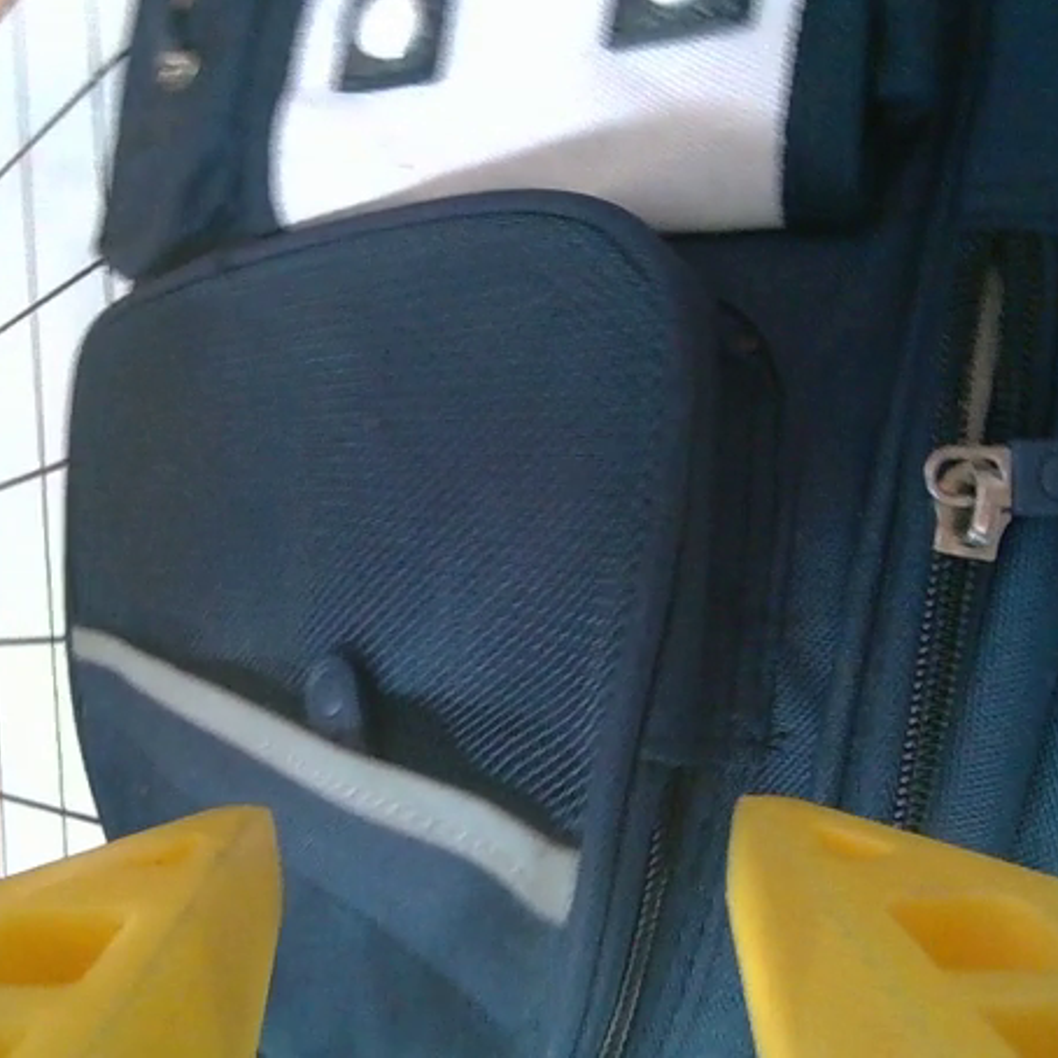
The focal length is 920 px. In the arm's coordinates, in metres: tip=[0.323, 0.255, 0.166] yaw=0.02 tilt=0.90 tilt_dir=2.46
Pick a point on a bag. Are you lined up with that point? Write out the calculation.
Bag: at (532, 520)
Going straight down, the gripper lands at: (795, 750)
Gap right in the picture: about -0.030 m
Gap up in the picture: about 0.036 m
Picture right, in the arm's axes = (cos(yaw), sin(yaw)) = (cos(0.02), sin(0.02)) = (1.000, 0.020)
Picture up, in the arm's axes = (-sin(yaw), cos(yaw)) = (-0.020, 1.000)
Move = gap right * picture right + gap up * picture up = -0.030 * (1.000, 0.020) + 0.036 * (-0.020, 1.000) = (-0.031, 0.035) m
Goal = tip + move = (0.323, 0.255) + (-0.031, 0.035) = (0.292, 0.290) m
Distance to move = sqrt((-0.031)^2 + 0.035^2) = 0.047 m
Lined up (within 0.02 m)? 0.047 >= 0.02, so no
